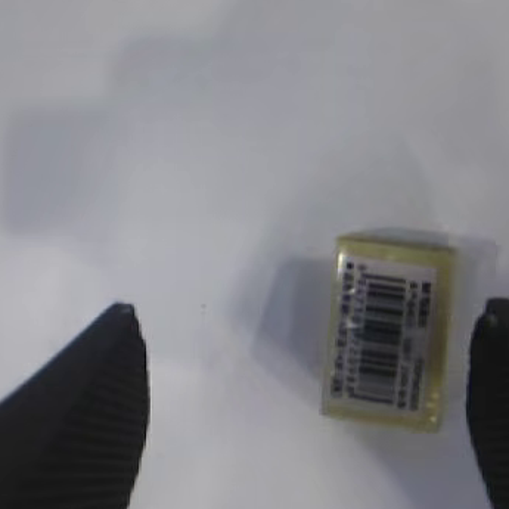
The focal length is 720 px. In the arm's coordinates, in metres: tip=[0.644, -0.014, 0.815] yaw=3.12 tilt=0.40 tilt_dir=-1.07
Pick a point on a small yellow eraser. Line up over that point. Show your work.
Small yellow eraser: at (387, 322)
Going straight down, the gripper lands at: (321, 291)
Gap right in the picture ≈ 0.014 m
Gap up in the picture ≈ -0.001 m
Picture right, in the arm's axes = (cos(yaw), sin(yaw)) = (cos(3.12), sin(3.12)) = (-1.000, 0.022)
Picture up, in the arm's axes = (-sin(yaw), cos(yaw)) = (-0.022, -1.000)
Move = gap right · picture right + gap up · picture up = 0.014 · (-1.000, 0.022) + (-0.001) · (-0.022, -1.000) = (-0.014, 0.001) m
New position = tip + move = (0.644, -0.014) + (-0.014, 0.001) = (0.630, -0.013) m
Length of the move = √((-0.014)² + 0.001²) = 0.014 m
Lined up before the move (within 0.02 m)? 0.014 < 0.02, so yes
